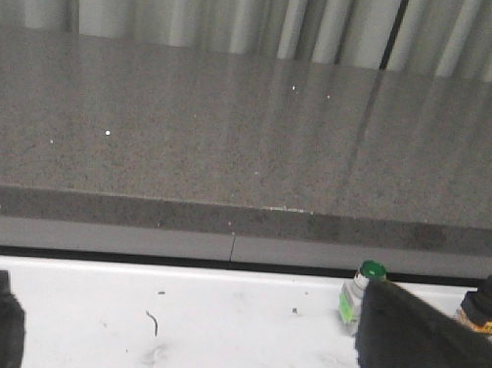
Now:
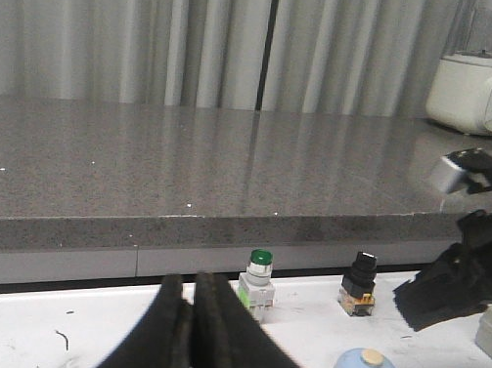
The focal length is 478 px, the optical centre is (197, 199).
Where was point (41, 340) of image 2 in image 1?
[132, 321]
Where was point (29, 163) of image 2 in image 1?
[134, 126]
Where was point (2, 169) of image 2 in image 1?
[107, 133]
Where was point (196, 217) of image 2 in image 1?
[302, 212]
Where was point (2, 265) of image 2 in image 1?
[100, 237]
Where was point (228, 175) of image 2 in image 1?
[342, 157]
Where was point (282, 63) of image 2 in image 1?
[420, 18]
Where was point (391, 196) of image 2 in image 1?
out of view
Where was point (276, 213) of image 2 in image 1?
[396, 215]
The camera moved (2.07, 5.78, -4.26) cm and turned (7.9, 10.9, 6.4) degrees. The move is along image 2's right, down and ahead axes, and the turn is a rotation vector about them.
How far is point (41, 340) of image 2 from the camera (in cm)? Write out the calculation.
In image 1: (132, 321)
Lens distortion: small
With the camera's turn undone = (132, 321) rotated by (-7.9, -10.9, -6.4) degrees = (50, 414)
Disparity in y = 414 - 340 = 74 px
Pixels from centre = 414 - 199 = 215 px
Depth = (focal length * move down - pixels from centre * move ahead) / disparity = (478 * 5.78 - 215 * (-4.26)) / 74 = (2762.84 - (-915.9)) / 74 = 3678.74 / 74 = 49.7 cm
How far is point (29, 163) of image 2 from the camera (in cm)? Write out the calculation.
In image 1: (134, 126)
Lens distortion: small
With the camera's turn undone = (134, 126) rotated by (-7.9, -10.9, -6.4) degrees = (35, 204)
Disparity in y = 204 - 163 = 41 px
Pixels from centre = 204 - 199 = 5 px
Depth = (focal length * move down - pixels from centre * move ahead) / disparity = (478 * 5.78 - 5 * (-4.26)) / 41 = (2762.84 - (-21.3)) / 41 = 2784.14 / 41 = 67.9 cm
